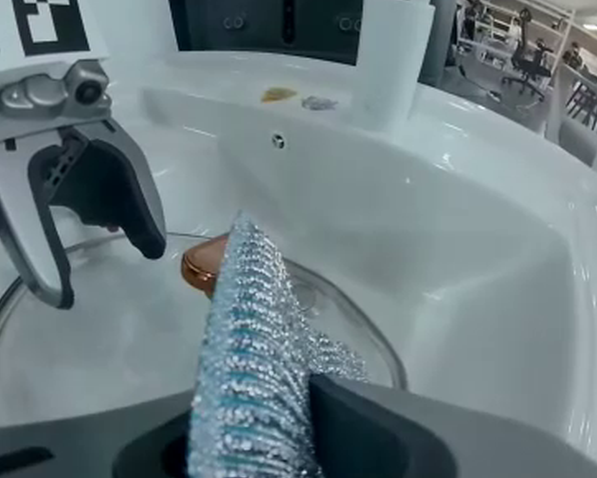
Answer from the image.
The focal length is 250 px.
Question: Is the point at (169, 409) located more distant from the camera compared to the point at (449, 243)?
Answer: No.

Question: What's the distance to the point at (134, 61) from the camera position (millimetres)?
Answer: 370 mm.

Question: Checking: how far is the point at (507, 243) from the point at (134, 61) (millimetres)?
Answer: 639 mm.

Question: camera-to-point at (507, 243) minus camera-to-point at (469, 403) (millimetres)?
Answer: 45 mm.

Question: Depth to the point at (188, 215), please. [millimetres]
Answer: 323 mm.

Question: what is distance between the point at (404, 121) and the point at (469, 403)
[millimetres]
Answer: 248 mm.

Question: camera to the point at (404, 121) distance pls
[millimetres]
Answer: 219 mm.

